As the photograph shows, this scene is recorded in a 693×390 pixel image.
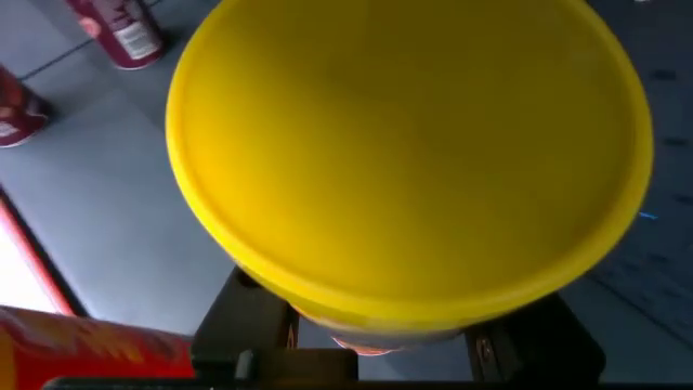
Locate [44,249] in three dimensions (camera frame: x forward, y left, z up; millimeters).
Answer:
(302, 252, -45)

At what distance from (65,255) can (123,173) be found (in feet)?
0.272

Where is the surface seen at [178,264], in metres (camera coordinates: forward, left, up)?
(0.291, 0.135, -0.056)

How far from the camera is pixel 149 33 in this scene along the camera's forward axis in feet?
1.171

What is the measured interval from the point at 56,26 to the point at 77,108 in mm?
152

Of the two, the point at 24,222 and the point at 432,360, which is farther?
the point at 24,222

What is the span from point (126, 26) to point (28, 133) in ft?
0.462

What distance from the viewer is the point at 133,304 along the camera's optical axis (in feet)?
0.908

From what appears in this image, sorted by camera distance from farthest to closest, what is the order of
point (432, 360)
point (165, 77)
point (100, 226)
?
point (165, 77) → point (100, 226) → point (432, 360)

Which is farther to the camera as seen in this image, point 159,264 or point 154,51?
point 154,51

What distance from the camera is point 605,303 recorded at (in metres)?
0.261

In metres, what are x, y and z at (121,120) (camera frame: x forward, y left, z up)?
(0.363, 0.227, 0.077)

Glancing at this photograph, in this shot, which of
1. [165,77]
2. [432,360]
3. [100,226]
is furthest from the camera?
[165,77]

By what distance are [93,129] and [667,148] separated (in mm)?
450

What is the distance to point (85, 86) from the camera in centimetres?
38.8

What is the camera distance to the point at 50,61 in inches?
16.14

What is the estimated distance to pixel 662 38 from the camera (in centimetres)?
14.3

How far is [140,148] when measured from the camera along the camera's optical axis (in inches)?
13.63

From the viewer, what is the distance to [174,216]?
1.021 feet

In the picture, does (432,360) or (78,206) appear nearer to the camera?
(432,360)

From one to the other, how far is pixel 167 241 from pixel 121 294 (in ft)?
0.168

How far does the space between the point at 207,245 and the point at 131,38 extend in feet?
0.722

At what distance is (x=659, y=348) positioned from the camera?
0.811ft
